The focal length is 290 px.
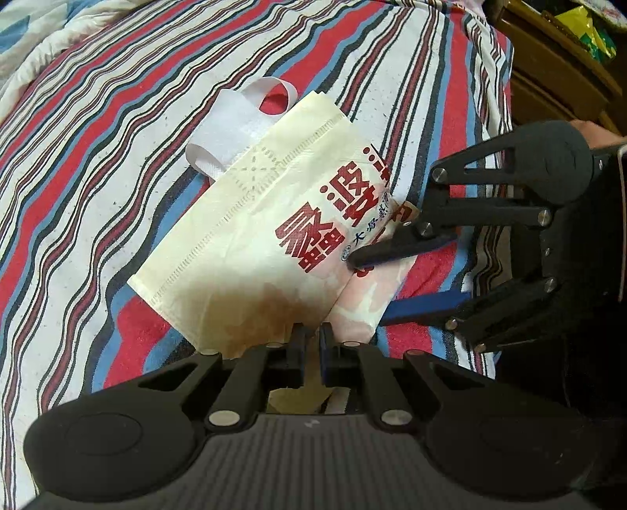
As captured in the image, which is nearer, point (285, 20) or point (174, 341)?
point (174, 341)

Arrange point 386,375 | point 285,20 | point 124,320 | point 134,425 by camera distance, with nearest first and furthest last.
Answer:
point 134,425
point 386,375
point 124,320
point 285,20

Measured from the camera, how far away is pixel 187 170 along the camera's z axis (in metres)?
0.182

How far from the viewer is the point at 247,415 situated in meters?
0.061

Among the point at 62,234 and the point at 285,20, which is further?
the point at 285,20

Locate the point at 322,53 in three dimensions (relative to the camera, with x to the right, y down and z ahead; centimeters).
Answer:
(1.2, -21.2, 24.4)

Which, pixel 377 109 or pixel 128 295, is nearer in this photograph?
pixel 128 295

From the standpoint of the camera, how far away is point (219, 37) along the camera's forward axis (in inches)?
10.40

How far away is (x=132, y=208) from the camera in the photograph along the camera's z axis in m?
0.169

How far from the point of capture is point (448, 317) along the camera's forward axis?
160 mm

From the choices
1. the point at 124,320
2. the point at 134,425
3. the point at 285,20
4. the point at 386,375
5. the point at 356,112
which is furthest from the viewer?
the point at 285,20

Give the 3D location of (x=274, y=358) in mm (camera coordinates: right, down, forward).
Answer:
(-13, 34, 100)

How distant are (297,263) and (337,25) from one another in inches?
12.55

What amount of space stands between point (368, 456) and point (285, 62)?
0.298 metres

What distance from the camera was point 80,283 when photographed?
0.479ft

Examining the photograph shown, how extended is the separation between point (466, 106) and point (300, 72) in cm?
18.1

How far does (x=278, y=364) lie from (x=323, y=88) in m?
0.224

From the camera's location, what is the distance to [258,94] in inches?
8.29

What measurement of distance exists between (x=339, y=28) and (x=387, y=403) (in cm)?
38.2

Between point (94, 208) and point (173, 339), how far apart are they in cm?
11.5

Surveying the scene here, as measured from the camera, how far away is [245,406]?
0.064 metres

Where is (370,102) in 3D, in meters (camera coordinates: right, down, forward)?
(0.052, -0.137, 0.223)

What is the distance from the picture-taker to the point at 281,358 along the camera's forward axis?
0.101 m
